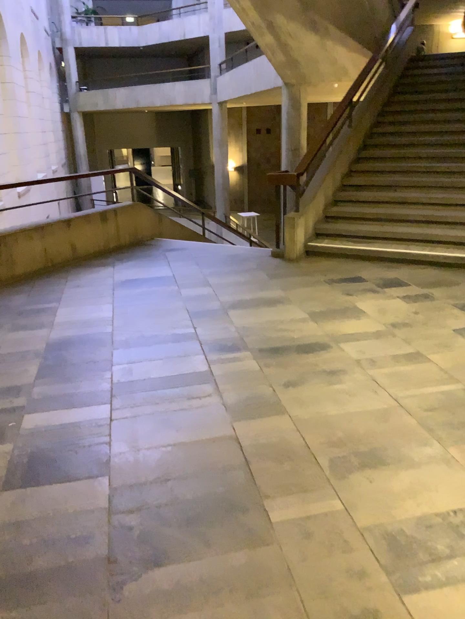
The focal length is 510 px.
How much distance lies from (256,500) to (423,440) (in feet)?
2.92

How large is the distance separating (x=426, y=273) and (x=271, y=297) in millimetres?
1647

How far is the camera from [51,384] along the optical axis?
3.04m

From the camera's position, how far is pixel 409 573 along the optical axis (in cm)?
170

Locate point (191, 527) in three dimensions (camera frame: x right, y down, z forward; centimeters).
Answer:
(-15, 85, 194)

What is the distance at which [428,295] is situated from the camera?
4.35 metres

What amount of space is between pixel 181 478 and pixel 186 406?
0.61 m

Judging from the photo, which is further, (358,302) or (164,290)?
(164,290)

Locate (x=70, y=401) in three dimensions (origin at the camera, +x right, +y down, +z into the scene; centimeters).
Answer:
(-90, 55, 285)

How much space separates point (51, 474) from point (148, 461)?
1.38ft

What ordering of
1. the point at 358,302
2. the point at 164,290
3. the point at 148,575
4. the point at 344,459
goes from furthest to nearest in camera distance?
the point at 164,290 → the point at 358,302 → the point at 344,459 → the point at 148,575

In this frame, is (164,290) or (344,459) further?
(164,290)

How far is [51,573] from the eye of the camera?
175cm

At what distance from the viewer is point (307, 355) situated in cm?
333

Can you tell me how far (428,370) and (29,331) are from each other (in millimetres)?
2819

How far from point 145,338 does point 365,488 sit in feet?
6.60

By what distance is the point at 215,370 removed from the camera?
3.18 m

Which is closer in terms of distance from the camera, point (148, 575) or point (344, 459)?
point (148, 575)

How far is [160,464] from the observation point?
7.58 ft

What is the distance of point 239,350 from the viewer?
135 inches

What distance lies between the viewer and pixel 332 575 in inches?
67.4

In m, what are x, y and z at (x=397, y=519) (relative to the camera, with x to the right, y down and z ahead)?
(0.63, 0.82, 1.95)

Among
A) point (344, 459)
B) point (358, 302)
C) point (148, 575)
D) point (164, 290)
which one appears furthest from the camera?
point (164, 290)
